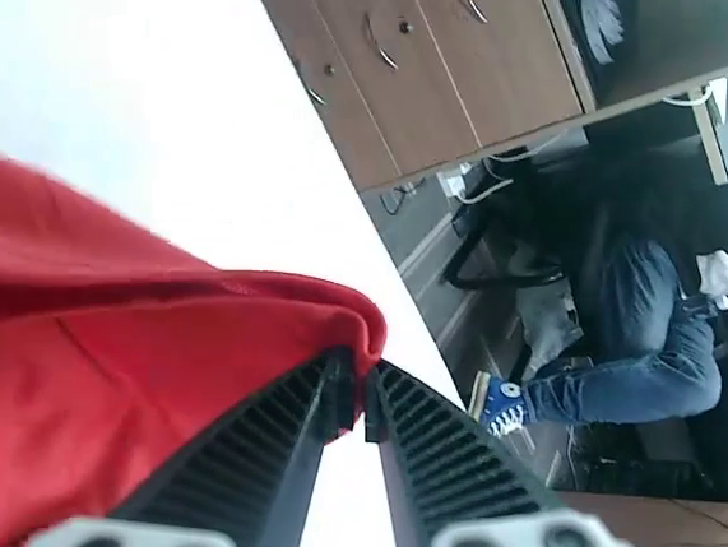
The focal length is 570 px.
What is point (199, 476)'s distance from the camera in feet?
0.300

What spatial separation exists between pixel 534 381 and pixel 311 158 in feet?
3.607

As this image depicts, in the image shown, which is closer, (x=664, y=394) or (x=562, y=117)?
(x=562, y=117)

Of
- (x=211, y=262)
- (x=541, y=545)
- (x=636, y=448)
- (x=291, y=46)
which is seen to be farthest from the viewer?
(x=636, y=448)

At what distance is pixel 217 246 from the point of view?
0.727ft

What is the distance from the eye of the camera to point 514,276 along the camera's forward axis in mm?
1501

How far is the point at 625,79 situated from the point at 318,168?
2.776ft

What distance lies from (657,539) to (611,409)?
0.577 meters

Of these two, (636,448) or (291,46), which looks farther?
(636,448)

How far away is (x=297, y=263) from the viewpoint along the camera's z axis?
0.823ft

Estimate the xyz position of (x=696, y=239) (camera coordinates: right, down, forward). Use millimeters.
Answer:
(822, -85, 1397)

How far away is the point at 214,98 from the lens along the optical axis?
0.765 feet

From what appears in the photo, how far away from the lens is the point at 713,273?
1.396 m

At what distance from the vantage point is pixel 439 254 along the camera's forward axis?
5.271ft

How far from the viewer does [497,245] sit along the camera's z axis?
181.8 cm

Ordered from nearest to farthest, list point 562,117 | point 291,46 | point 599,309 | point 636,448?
point 562,117
point 291,46
point 599,309
point 636,448

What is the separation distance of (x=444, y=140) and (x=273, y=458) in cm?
104.3

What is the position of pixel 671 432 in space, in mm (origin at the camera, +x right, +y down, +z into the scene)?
(1090, 566, 1999)

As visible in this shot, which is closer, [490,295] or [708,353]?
[708,353]

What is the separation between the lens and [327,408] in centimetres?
12.1

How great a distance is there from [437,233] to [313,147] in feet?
4.493

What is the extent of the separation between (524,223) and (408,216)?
478mm

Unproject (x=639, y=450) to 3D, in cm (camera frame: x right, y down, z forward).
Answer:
(101.7, 65.5, 208.3)
